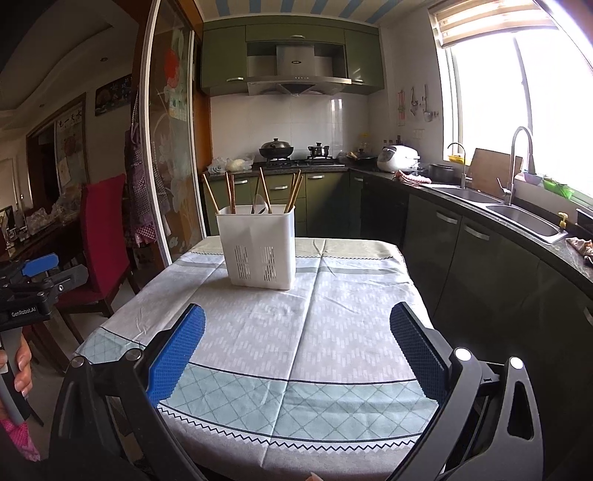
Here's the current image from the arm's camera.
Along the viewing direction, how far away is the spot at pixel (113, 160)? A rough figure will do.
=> approximately 197 centimetres
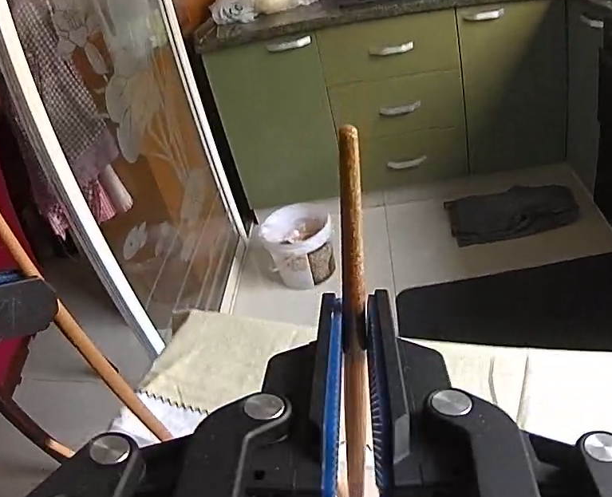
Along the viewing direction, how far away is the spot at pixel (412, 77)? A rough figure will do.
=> approximately 158 centimetres
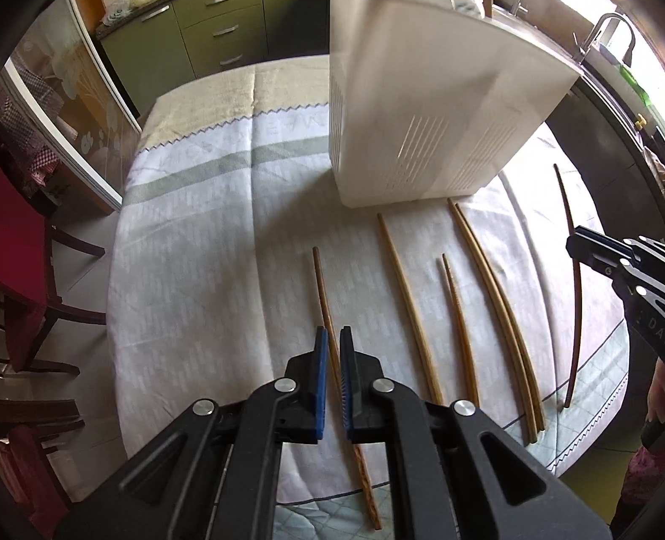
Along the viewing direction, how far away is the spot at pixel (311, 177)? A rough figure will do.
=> approximately 21 centimetres
